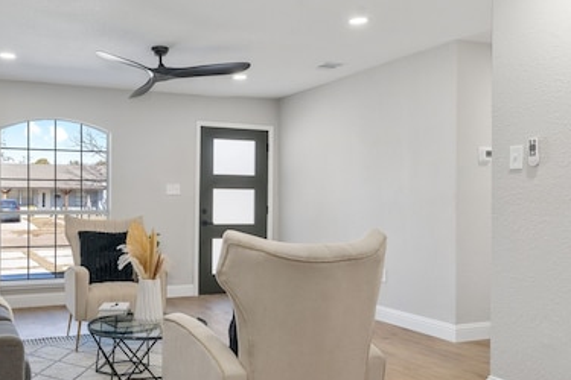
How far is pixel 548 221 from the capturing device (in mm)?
3147

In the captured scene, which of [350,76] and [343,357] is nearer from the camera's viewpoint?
[343,357]

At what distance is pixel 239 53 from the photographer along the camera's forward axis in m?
5.16

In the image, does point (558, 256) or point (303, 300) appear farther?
point (558, 256)

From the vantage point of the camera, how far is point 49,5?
374 centimetres

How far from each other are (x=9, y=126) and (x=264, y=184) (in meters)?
3.14

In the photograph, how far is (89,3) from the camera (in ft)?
12.3

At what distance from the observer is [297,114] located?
7057 millimetres

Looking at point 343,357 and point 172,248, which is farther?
point 172,248

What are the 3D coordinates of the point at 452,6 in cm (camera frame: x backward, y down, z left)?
(-410, -125, -112)

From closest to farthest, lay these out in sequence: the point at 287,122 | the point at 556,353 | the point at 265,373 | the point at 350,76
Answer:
the point at 265,373 < the point at 556,353 < the point at 350,76 < the point at 287,122

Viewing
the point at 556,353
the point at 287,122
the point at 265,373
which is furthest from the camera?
the point at 287,122

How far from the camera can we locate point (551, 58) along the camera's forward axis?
3167 millimetres

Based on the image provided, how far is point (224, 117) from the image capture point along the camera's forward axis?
7.10m

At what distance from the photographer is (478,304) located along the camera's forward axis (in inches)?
198

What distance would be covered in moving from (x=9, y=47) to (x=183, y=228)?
2.94 meters

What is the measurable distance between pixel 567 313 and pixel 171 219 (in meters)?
4.62

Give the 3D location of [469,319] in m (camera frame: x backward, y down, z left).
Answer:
(-4.97, 1.08, -1.51)

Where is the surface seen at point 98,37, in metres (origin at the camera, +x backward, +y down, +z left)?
(-4.46, -1.23, 1.50)

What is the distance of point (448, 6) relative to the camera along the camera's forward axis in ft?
13.4

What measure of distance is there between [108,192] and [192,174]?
40.9 inches

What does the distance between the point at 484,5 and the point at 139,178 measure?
13.3 feet

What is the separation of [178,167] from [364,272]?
191 inches
